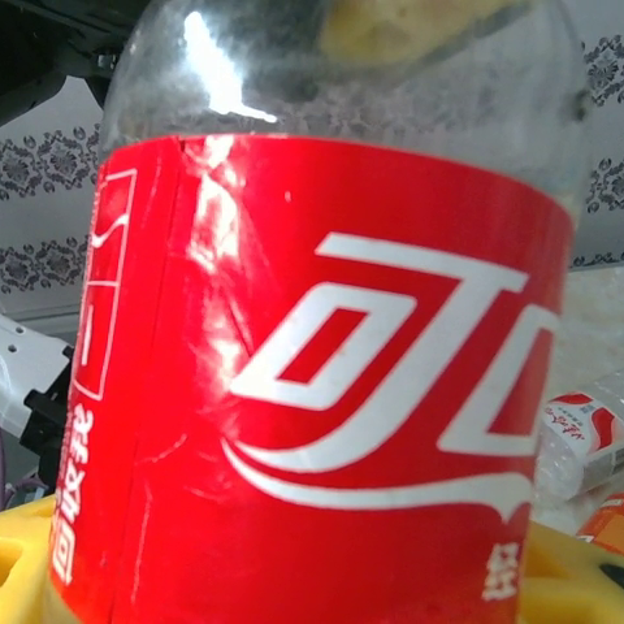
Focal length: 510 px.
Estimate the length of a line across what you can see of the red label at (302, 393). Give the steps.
Physical size ≈ 5.1 cm
Opposite edges: (76, 364), (533, 423)
Apparent size = √((533 - 76)² + (423 - 364)²) = 461 px
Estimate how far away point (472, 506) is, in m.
0.049
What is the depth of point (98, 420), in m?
0.055
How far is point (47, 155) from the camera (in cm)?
58.5
